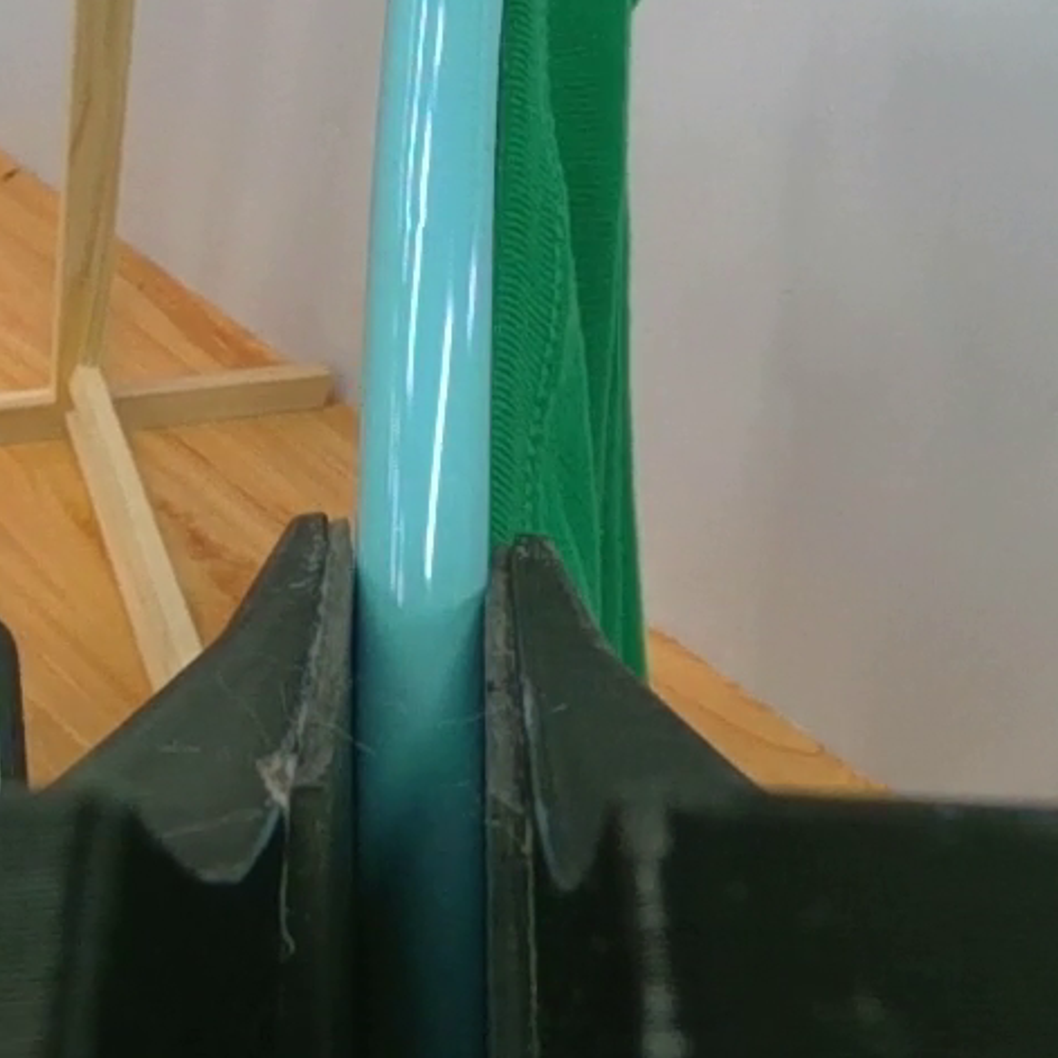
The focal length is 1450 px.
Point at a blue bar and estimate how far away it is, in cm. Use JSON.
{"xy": [430, 230], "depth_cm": 12.9}
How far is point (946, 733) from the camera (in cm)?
64.3
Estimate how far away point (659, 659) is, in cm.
70.9
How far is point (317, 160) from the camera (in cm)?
73.6
